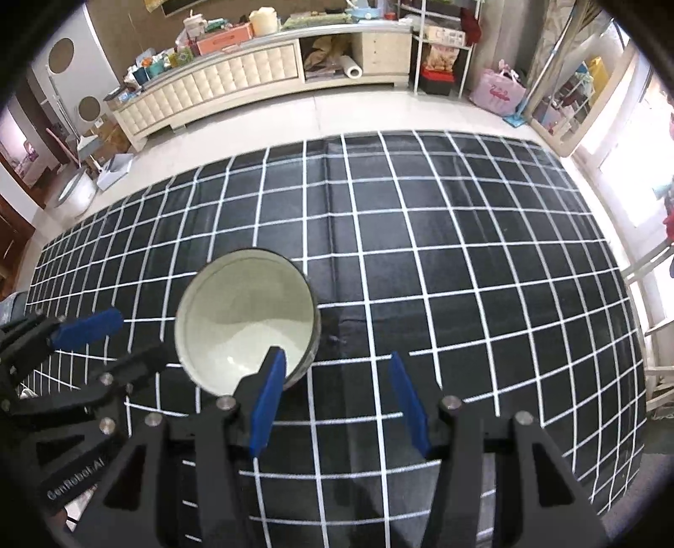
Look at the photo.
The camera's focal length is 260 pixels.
[request] Quick one: the spot at <232, 326> nearer the lens than the spot at <368, 73>? (yes/no)
[reply] yes
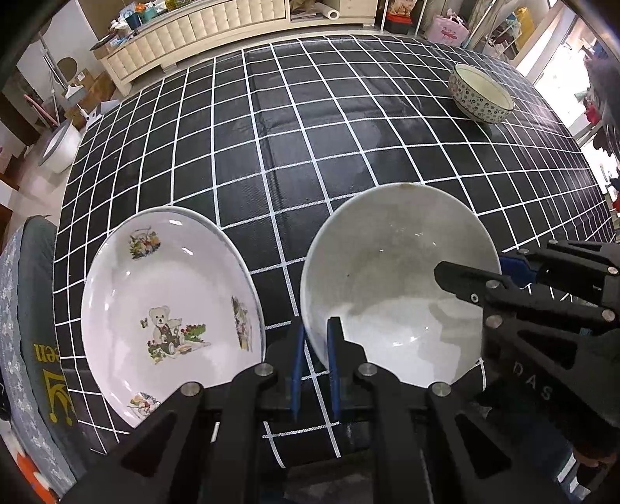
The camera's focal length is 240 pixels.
[request] Quick one: the spot at <312, 151> nearer the lens than the spot at <181, 338>? (yes/no)
[reply] no
